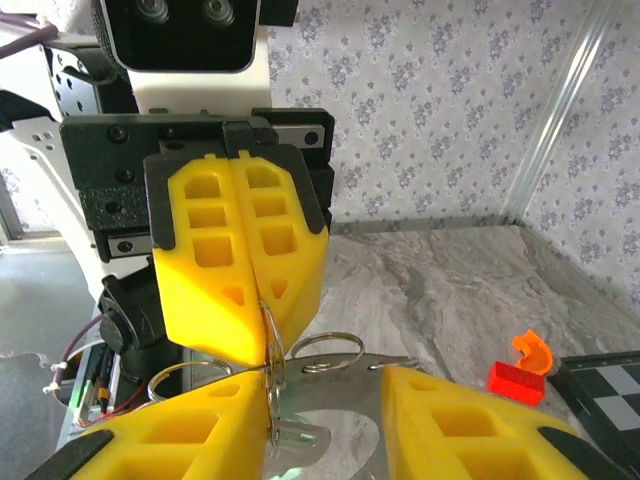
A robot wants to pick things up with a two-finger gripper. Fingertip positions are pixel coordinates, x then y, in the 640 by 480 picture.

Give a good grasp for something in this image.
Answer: [[481, 380], [543, 402]]

